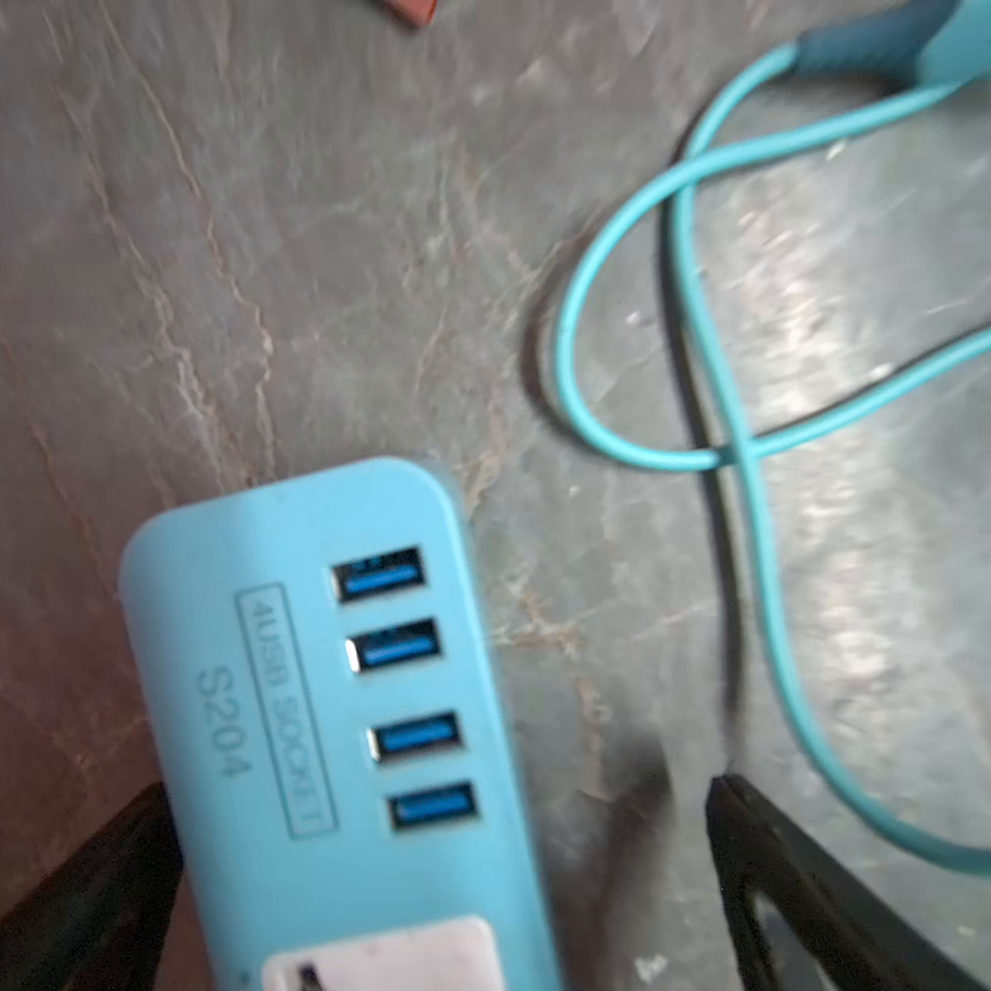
What's the distance from the claw tips to the power strip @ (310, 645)? A rough figure will do. Reply in plain English. -> The power strip is 4 cm away.
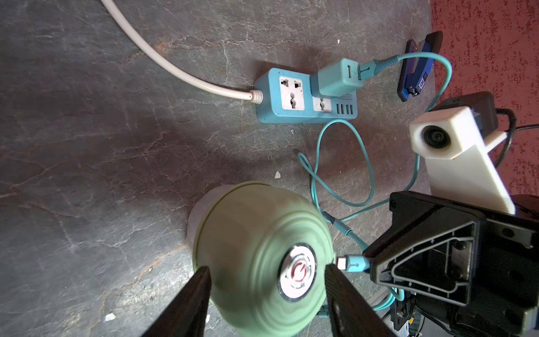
What's the distance from the claw tips to the blue power strip? A rough figure will do. Reply in plain English. -> The blue power strip is 15 cm away.
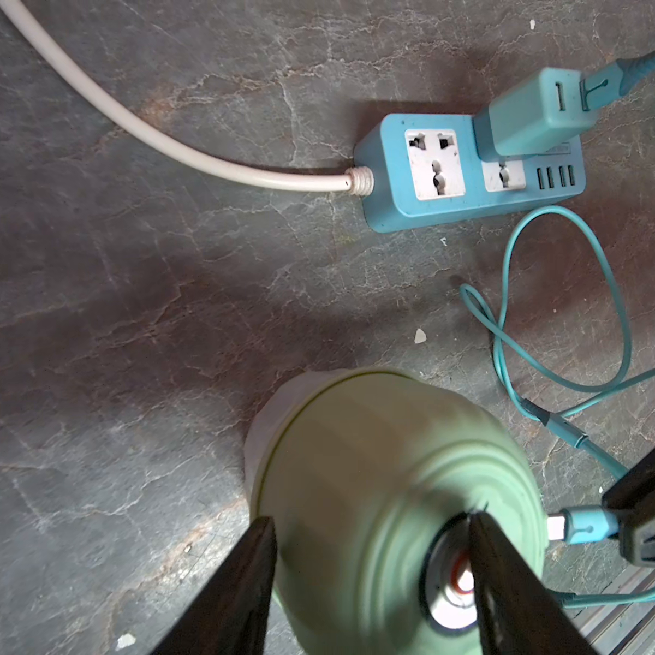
What's the distance from the claw tips to the blue power strip? A rough figure will do. Reply in plain English. -> The blue power strip is 15 cm away.
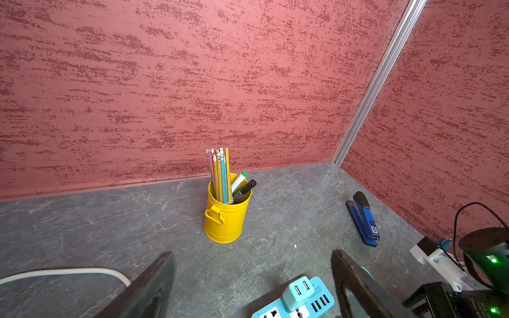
What's the distance from the claw tips to the power strip? A rough figure will do. Reply in plain English. -> The power strip is 32 cm away.
